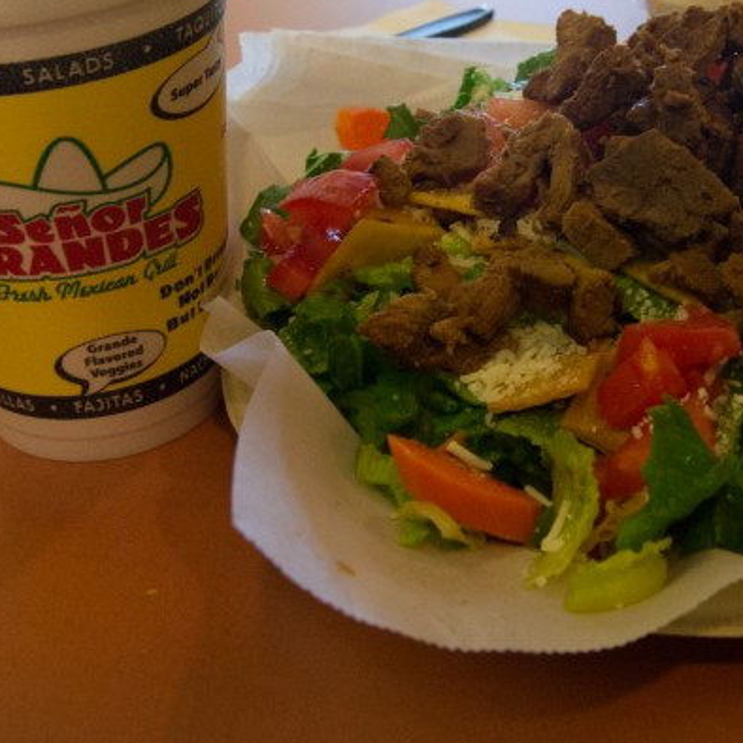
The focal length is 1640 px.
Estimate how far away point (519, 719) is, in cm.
35.8
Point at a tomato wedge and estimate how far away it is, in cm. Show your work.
Position in the image: (464, 491)
Edge pixels: (389, 449), (534, 530)
Apparent size = √((534 − 389)² + (530 − 449)²) = 166 px
Actual size ≈ 3.8 cm
Distance = focal length × actual size ÷ apparent size = 1640 × 3.8 ÷ 166 = 37.5 cm
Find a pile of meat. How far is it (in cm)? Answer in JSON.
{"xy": [706, 197], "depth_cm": 40.8}
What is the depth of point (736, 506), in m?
0.36
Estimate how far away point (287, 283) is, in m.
0.43
